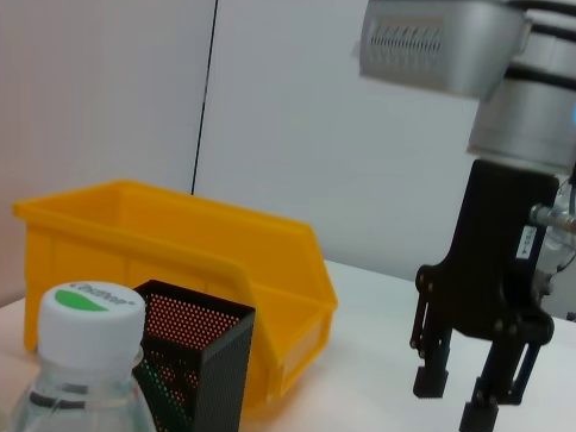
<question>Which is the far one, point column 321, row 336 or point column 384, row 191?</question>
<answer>point column 384, row 191</answer>
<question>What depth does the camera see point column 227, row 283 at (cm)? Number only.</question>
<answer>47.3</answer>
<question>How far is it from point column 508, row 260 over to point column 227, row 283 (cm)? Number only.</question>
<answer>18.4</answer>
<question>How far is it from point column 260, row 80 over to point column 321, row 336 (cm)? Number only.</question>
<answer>43.1</answer>
